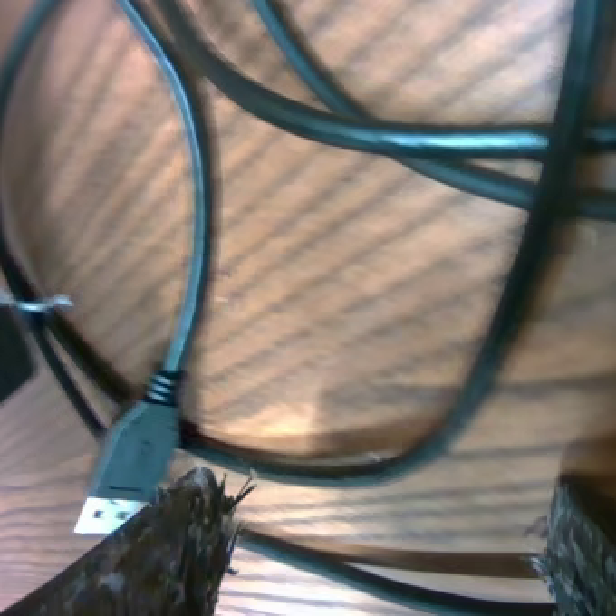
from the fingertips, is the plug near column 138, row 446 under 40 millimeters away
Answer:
No
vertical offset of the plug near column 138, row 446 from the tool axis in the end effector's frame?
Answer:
23 millimeters down
